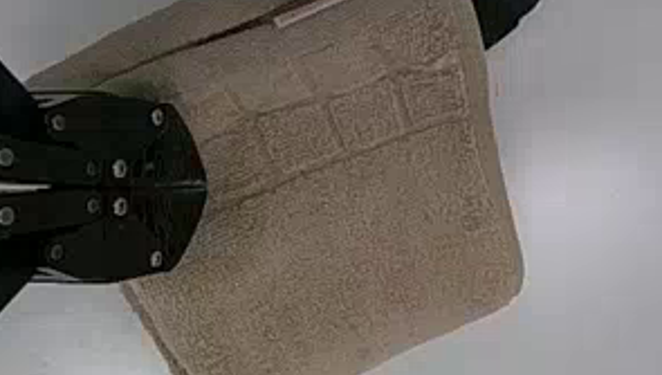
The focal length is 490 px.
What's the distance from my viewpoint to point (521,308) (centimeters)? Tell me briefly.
The z-distance from the camera to point (521,308) is 32.0 cm.
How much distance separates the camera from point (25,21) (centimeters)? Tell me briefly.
From the lens, point (25,21) is about 19.6 cm away.
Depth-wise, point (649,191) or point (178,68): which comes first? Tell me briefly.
Depth-wise, of point (649,191) and point (178,68), the nearer is point (178,68).
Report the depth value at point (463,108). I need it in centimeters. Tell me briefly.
Point (463,108) is at a depth of 21.6 cm.
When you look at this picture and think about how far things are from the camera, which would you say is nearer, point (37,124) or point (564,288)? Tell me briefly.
The nearer to the camera, of point (37,124) and point (564,288), is point (37,124).
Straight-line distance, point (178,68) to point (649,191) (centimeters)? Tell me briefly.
Point (178,68) and point (649,191) are 30.0 cm apart.
